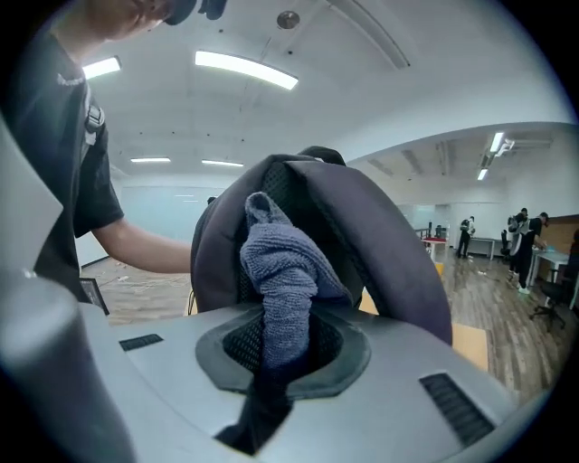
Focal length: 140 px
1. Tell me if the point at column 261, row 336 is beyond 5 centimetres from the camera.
Yes.
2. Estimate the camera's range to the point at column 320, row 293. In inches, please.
Looks like 3.6 inches.
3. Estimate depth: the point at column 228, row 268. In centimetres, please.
9.8 centimetres, roughly.
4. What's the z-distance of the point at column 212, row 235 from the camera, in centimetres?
Maybe 10.0 centimetres.
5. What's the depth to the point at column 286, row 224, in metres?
Around 0.095 metres.
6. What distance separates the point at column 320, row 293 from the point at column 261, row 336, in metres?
Roughly 0.053 metres in a straight line.
